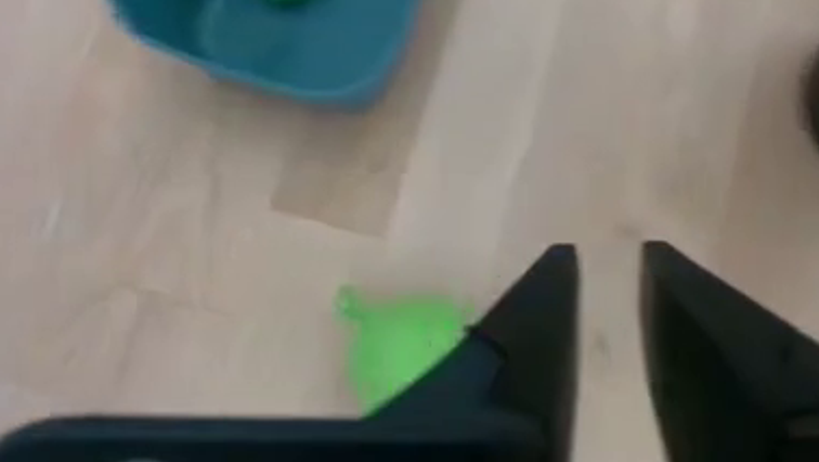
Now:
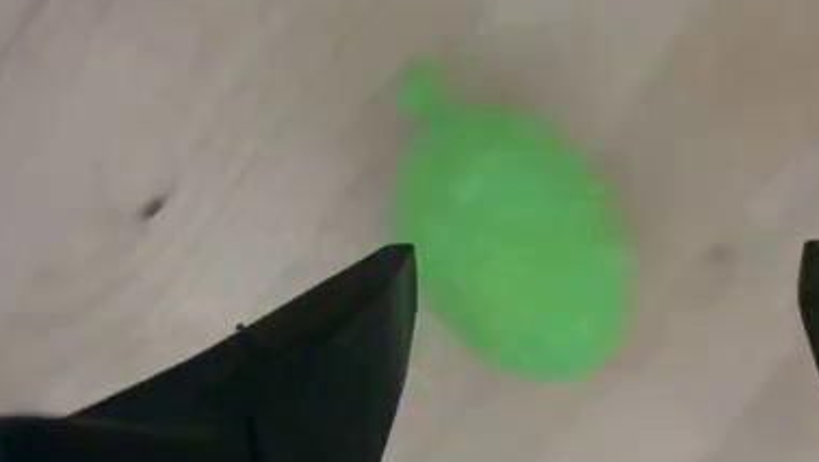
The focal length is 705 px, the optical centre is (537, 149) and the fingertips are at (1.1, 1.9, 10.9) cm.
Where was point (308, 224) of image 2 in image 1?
[297, 399]
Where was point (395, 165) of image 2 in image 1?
[345, 352]
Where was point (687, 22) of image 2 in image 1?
[505, 206]
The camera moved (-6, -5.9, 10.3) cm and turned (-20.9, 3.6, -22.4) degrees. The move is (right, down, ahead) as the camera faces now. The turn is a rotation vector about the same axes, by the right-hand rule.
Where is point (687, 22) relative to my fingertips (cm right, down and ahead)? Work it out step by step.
In image 1: (505, 206)
Lens distortion: small
Corrected for the turn = (505, 206) rotated by (20.9, -3.6, 22.4) degrees = (490, -77)
Shift in x = 490 - 687 = -197 px
Pixels from centre = 490 - 537 = -47 px
Depth = (focal length · move right - pixels from centre · move ahead) / shift = (705 · (-6) - (-47) · 10.3) / (-197) = (-4230 - (-484.1)) / (-197) = -3745.9 / (-197) = 19.0 cm
Right of the camera = (x - centre x) · depth / focal length = (687 - 537) · 19.0 / 705 = 4.0 cm
Down from the camera = (y - centre y) · depth / focal length = (22 - 149) · 19.0 / 705 = -3.4 cm
Offset = (right, down, depth) - fingertips = (4.0, -3.4, 19.0) - (1.1, 1.9, 10.9) = (2.9, -5.3, 8.1) cm
Between the fingers? no
